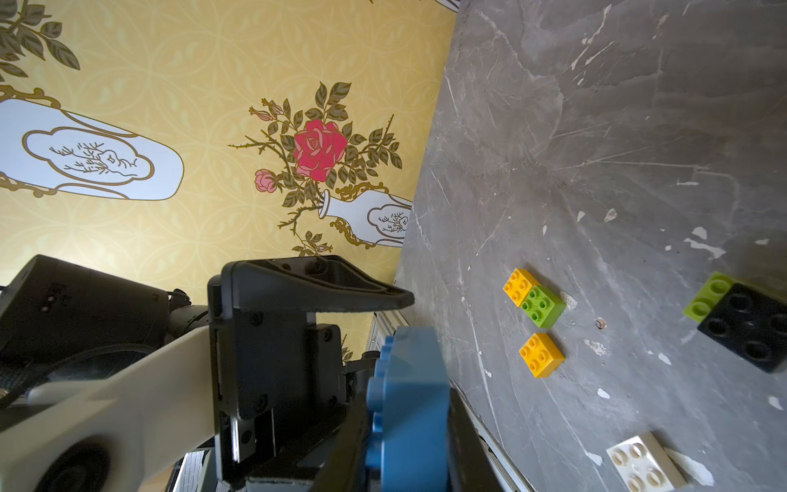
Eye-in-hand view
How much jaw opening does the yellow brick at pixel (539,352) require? 3 centimeters
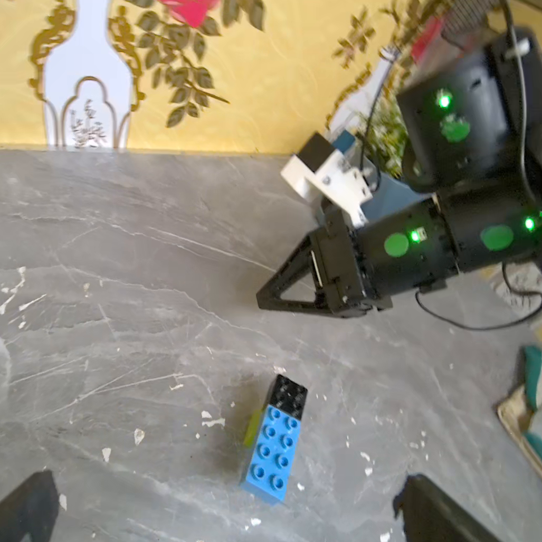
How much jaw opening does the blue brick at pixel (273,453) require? 3 centimeters
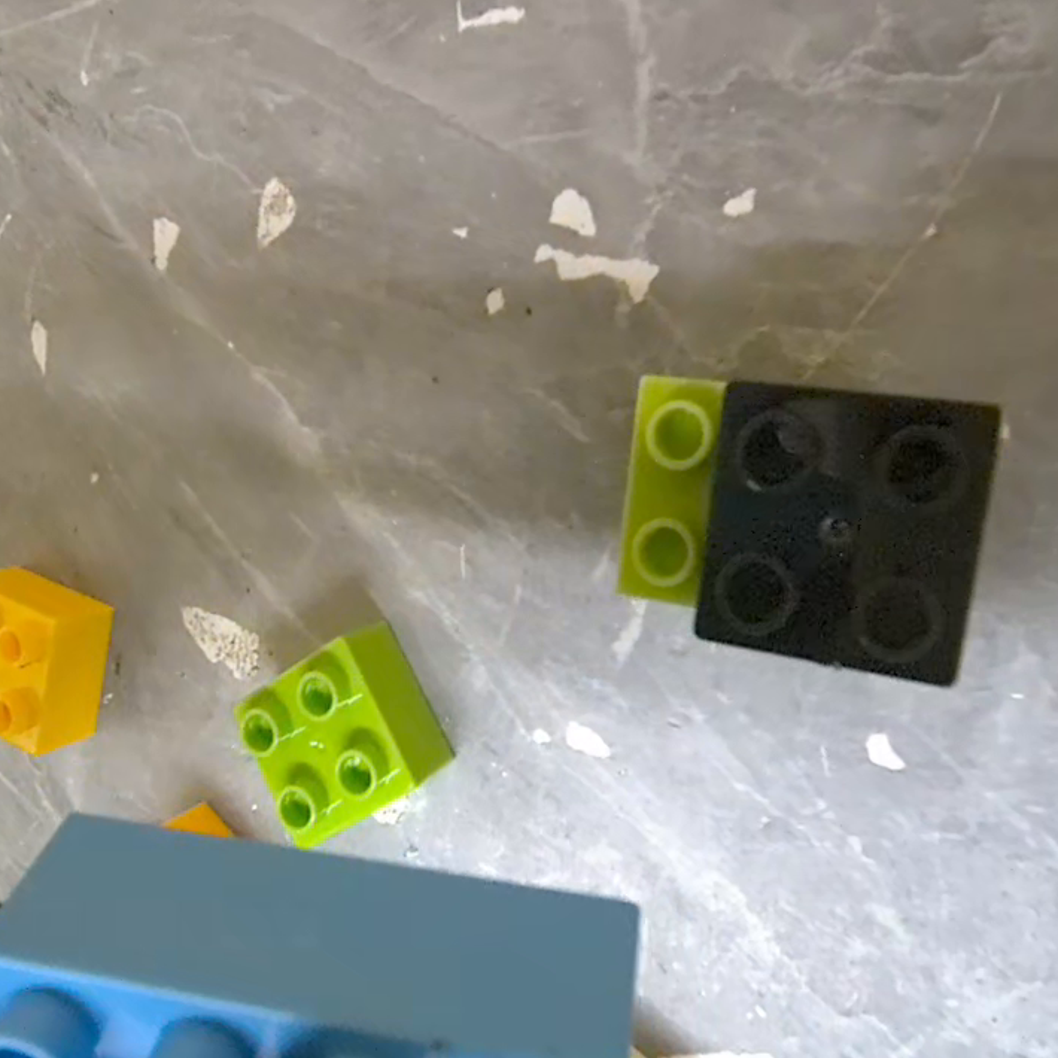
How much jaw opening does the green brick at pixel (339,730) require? 4 centimeters
